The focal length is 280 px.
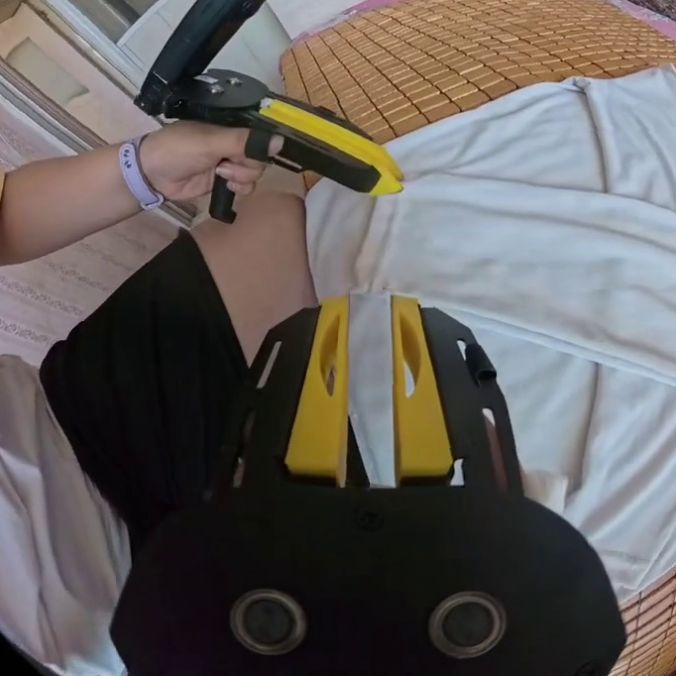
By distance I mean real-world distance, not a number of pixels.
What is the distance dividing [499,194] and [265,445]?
7.79 inches

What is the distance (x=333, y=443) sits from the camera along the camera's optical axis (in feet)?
0.22

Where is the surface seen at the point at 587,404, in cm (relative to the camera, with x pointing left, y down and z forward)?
(-13.1, 4.2, 10.9)

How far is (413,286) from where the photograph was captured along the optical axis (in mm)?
169

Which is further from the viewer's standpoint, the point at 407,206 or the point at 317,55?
the point at 317,55

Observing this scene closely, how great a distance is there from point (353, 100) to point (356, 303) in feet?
0.86

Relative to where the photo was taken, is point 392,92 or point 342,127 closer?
point 342,127

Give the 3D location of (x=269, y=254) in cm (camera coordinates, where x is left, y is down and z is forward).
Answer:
(6.2, -7.2, 23.4)

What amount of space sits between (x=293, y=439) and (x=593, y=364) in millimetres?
155

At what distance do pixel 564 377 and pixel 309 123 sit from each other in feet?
0.68

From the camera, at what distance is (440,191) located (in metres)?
0.17

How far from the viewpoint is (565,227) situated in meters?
0.13

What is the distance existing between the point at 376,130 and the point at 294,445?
0.28 m

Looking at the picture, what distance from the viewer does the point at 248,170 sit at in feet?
0.53

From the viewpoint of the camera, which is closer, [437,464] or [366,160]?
[437,464]

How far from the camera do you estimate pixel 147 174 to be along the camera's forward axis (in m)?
0.15

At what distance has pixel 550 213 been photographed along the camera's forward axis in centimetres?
13.3

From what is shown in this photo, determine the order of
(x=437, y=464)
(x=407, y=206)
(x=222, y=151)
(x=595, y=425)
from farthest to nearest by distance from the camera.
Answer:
(x=407, y=206) → (x=222, y=151) → (x=595, y=425) → (x=437, y=464)

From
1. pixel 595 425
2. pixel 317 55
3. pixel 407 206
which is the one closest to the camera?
pixel 595 425

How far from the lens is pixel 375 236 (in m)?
0.19

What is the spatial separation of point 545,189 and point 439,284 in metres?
0.11

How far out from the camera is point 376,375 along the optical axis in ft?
0.56

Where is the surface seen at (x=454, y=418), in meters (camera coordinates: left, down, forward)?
(-0.030, 0.022, 0.068)
